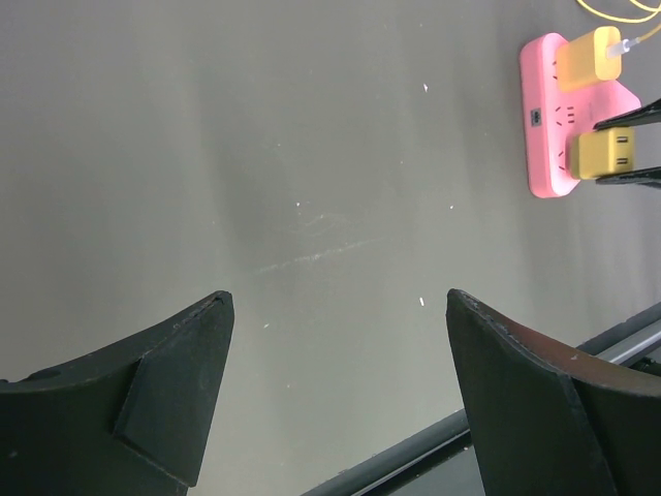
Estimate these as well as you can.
If air were blown at the pink power strip from the photo's middle outward, which way would the pink power strip be pushed, right or left?
right

For the yellow plug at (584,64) to come late in a sideways sweep across the picture, which side should the sweep start on, right or left?
left

